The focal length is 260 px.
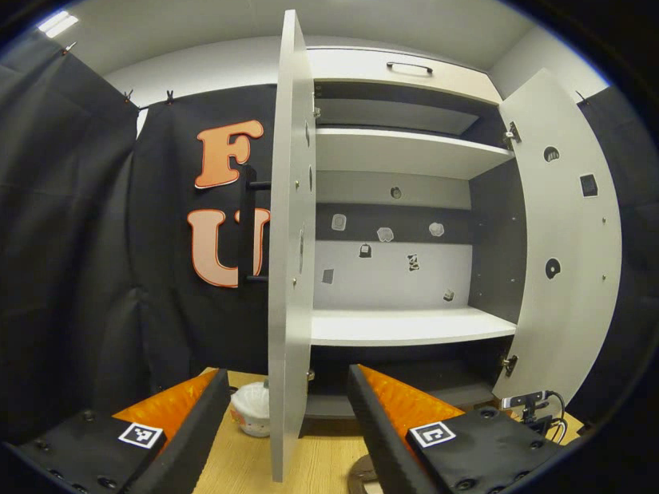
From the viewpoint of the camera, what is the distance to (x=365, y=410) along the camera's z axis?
0.100 meters

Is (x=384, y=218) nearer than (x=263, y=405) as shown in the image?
No

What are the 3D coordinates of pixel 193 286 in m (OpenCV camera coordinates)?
(-0.492, 0.163, 0.825)

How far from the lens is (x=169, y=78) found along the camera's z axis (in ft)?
2.955

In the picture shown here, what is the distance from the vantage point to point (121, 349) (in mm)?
587

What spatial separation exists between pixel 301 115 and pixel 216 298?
2.565ft

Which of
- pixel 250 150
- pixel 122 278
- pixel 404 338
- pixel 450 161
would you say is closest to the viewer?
pixel 404 338

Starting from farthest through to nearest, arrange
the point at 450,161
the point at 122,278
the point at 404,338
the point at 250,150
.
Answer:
the point at 250,150, the point at 122,278, the point at 450,161, the point at 404,338

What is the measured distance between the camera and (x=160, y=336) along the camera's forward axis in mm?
742

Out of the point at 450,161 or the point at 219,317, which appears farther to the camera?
the point at 219,317

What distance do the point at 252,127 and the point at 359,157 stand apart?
0.553 metres

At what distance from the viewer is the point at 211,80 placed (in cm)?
92.8

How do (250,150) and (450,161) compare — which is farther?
(250,150)

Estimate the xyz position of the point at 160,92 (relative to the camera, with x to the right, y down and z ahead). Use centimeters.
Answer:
(-84.8, -97.4, 89.7)

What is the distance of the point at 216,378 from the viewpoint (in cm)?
12.0

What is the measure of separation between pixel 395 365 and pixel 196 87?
1.583 m

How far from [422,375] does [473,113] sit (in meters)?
0.815

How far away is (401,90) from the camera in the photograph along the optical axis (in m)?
0.483

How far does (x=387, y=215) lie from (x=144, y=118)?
1168 mm

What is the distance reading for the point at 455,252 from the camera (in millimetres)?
713

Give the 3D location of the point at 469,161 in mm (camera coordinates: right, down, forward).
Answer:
(365, -244, 548)

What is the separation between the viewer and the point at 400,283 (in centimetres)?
72.2

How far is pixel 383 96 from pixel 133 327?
1.130m
